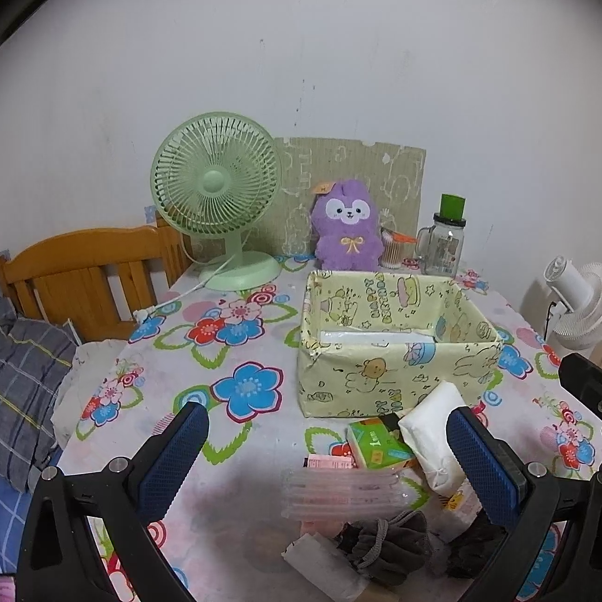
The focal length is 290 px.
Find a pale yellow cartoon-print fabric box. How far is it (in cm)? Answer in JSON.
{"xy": [344, 380], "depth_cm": 24.8}
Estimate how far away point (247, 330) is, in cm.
41.7
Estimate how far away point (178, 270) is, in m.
0.630
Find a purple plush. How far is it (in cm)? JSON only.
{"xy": [344, 214], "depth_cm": 54.6}
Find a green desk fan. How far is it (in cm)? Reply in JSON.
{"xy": [218, 166], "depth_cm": 36.0}
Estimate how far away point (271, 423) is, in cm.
28.0
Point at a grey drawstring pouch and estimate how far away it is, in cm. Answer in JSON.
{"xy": [386, 550], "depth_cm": 14.7}
